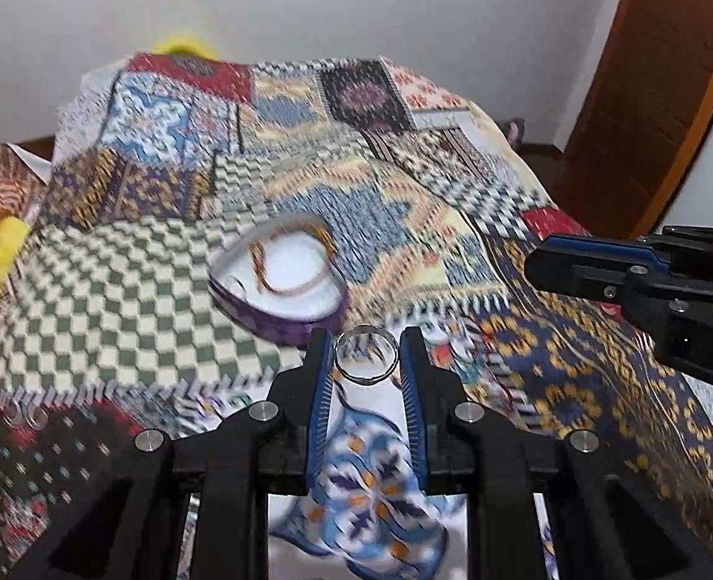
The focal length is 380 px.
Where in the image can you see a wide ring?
(366, 354)

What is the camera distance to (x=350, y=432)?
19.9 centimetres

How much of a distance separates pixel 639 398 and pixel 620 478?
22.4cm

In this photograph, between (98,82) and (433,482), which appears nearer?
(433,482)

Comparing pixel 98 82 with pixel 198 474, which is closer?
pixel 198 474

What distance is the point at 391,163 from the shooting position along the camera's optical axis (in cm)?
45.3

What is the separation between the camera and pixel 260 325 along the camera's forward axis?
25.5 cm

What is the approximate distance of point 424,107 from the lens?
25.76 inches

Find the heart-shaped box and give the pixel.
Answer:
[284,288]

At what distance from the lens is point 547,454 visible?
69 millimetres

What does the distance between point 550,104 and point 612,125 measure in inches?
15.39

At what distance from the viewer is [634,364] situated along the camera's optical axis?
0.232 metres

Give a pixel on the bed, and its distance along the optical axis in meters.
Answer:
(583, 353), 0.234 meters

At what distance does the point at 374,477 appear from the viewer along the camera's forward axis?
0.174 metres

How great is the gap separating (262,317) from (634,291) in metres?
0.212

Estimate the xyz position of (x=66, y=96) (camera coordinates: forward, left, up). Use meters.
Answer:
(0.964, 1.098, 0.671)

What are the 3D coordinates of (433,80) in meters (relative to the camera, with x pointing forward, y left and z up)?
(1.476, -0.340, 0.923)

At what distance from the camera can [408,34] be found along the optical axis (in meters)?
1.271

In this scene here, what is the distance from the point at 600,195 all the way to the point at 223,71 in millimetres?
1969

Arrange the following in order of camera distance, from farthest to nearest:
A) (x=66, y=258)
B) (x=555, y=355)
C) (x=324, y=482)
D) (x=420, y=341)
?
(x=66, y=258)
(x=555, y=355)
(x=324, y=482)
(x=420, y=341)
